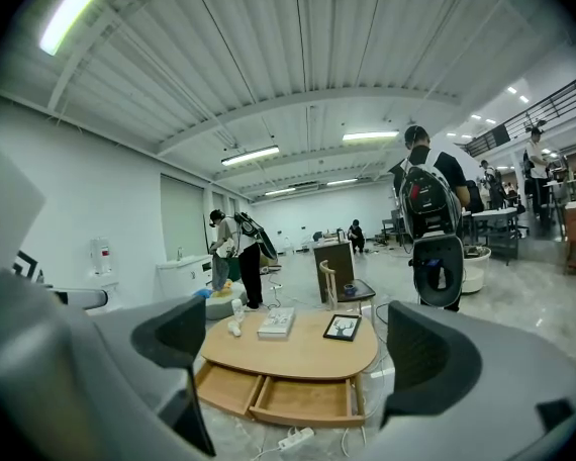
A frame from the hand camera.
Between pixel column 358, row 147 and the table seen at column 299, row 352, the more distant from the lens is pixel column 358, row 147.
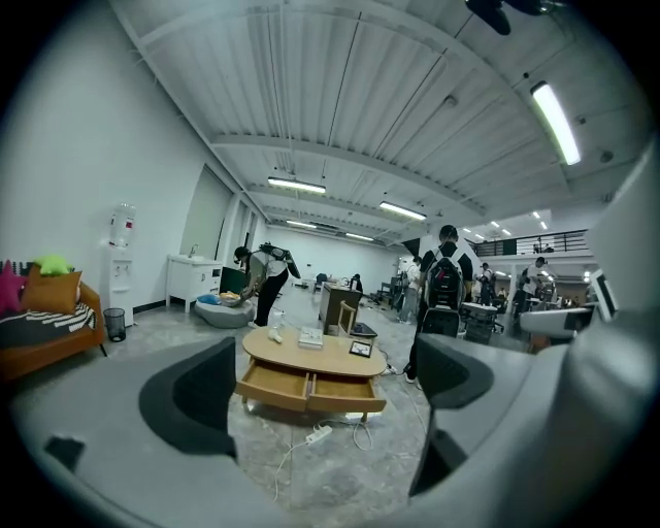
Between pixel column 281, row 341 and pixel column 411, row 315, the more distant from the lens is pixel column 411, row 315.
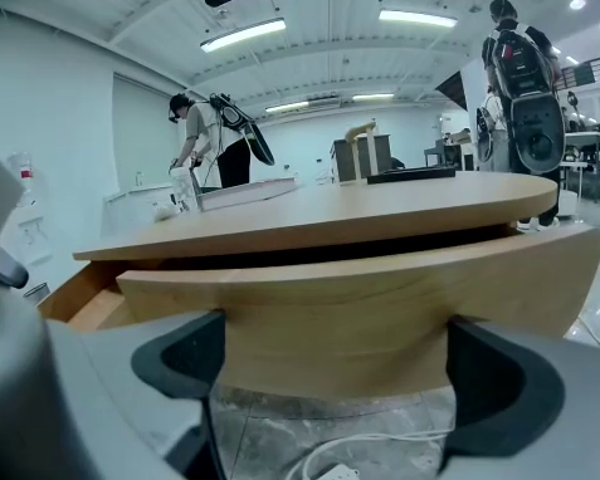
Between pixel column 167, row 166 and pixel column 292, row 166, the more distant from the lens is pixel column 292, row 166.
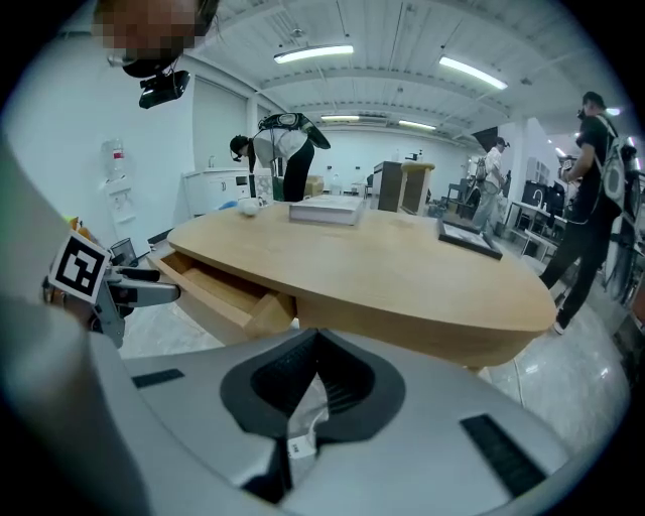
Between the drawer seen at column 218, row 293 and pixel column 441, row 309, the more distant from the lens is the drawer seen at column 218, row 293.
